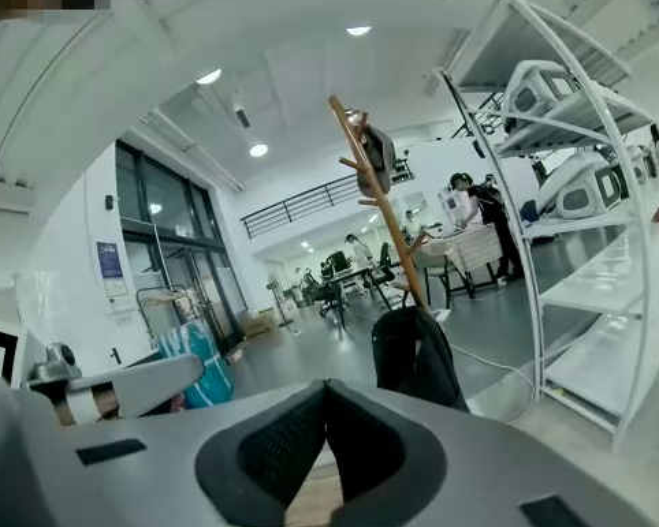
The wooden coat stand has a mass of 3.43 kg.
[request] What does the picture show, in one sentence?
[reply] It shows a bright indoor workspace seen past a gripper, with a wooden coat stand, a white shelf unit, and people near tables in the background.
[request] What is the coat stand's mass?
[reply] 3.43 kg
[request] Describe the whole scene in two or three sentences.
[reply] A wide-angle view shows a bright, white-walled room with a grey floor, with dark gripper jaws at the bottom. A wooden coat stand with a dark bag by its base is near the middle, and a white shelf unit holding grey and white devices is on the right. People, tables and office chairs are in the background, and there are large dark-framed glass doors on the left.
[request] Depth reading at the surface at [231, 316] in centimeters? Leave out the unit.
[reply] 437
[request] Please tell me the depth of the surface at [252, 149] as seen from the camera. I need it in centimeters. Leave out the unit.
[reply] 521
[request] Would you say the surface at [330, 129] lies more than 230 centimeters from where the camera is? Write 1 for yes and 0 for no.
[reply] 1
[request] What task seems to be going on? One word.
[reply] Unclear
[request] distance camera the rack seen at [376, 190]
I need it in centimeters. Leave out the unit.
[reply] 60
